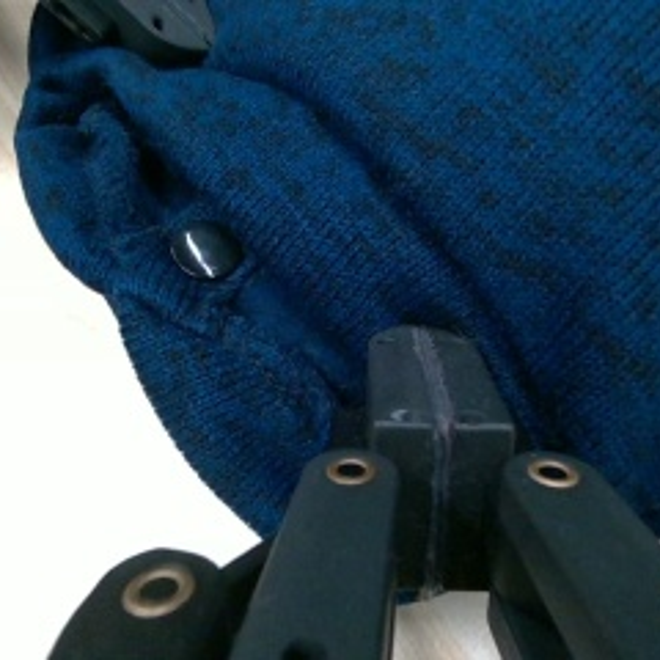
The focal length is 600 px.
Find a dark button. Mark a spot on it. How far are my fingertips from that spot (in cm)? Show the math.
Where the fingertips would meet: at (403, 364), depth ~ 11.2 cm
Dark button: at (204, 251), depth ~ 9.8 cm
Forward = object depth - fingertip depth = 9.8 - 11.2 = -1.4 cm
Right of the fingertips ~ -3.4 cm
Down from the fingertips ~ -1.9 cm
Straight-line distance = sqrt(forward**2 + right**2 + down**2) = sqrt((-1.4)**2 + (-3.4)**2 + (-1.9)**2) = 4.1 cm
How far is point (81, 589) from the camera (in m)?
0.119
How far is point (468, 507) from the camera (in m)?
0.073
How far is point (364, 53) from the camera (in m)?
0.094
